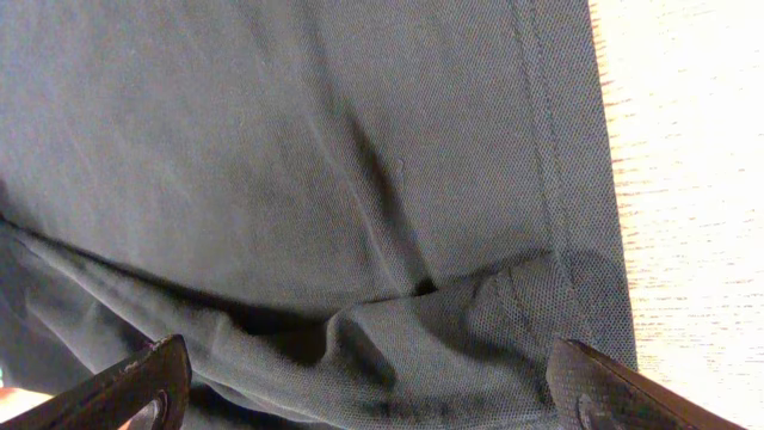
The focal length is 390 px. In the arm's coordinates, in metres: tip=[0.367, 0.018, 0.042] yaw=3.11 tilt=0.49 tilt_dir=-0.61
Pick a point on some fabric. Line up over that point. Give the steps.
Fabric: at (306, 174)
Going straight down, the gripper lands at: (433, 291)
Offset right in the image ≈ -0.054 m
Offset up in the image ≈ 0.039 m
Image right, in the arm's axes = (cos(yaw), sin(yaw)) = (cos(3.11), sin(3.11)) = (-1.000, 0.032)
Image up, in the arm's axes = (-sin(yaw), cos(yaw)) = (-0.032, -1.000)
Move = offset right × image right + offset up × image up = -0.054 × (-1.000, 0.032) + 0.039 × (-0.032, -1.000) = (0.053, -0.041) m
Goal = tip + move = (0.367, 0.018) + (0.053, -0.041) = (0.420, -0.023) m
Length of the move = √(0.053² + (-0.041)²) = 0.067 m
Lined up before moving (within 0.02 m)? 0.067 ≥ 0.02, so no
